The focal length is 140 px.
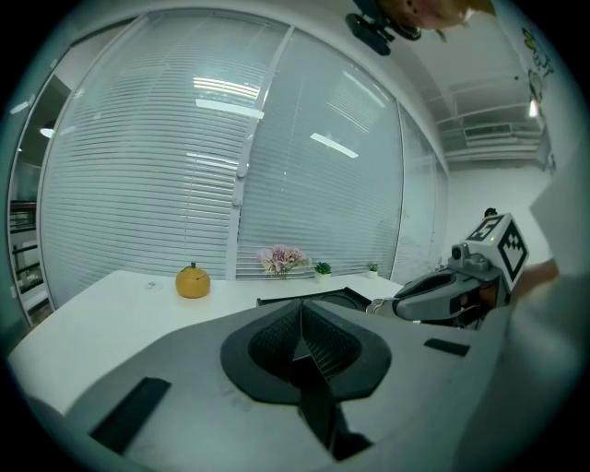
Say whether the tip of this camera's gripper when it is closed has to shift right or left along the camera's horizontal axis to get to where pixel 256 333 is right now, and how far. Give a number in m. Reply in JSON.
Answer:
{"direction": "left", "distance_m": 0.027}

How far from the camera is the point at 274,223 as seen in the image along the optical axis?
0.515 meters

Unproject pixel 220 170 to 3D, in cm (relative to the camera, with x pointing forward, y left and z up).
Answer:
(41.2, 25.1, 21.8)

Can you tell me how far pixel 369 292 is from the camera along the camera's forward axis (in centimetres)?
49.8

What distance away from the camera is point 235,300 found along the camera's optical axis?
1.139ft

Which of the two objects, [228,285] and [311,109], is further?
[311,109]

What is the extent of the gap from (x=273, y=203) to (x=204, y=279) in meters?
0.340

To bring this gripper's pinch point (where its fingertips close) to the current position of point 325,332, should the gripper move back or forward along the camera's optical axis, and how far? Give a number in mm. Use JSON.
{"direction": "back", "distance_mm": 37}

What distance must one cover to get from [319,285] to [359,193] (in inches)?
19.88

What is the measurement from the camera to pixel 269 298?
391 millimetres

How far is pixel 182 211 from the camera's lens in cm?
37.6

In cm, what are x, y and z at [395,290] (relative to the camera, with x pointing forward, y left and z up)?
(52.1, -44.6, -25.3)

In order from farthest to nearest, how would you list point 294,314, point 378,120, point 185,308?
point 378,120 → point 185,308 → point 294,314

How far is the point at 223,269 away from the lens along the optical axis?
45.1 centimetres

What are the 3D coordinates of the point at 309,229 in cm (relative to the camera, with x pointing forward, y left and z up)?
(57.9, -5.8, 2.3)

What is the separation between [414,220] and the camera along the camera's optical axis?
3.301ft

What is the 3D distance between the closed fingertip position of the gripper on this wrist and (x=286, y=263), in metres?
0.371

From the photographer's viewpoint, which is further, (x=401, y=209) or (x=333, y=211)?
(x=401, y=209)

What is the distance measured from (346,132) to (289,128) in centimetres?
32.4

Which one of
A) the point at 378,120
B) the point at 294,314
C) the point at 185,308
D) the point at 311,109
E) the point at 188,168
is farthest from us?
the point at 378,120

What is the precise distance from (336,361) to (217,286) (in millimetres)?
442

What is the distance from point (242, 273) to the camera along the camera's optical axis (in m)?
0.484

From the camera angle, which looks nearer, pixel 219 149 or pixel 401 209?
pixel 219 149

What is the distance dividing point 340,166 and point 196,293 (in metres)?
0.744

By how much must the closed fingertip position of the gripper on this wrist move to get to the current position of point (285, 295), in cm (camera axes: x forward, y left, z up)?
(31.1, 4.0, -14.1)

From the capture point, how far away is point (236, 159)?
0.427 m

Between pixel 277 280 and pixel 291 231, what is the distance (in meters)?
0.200
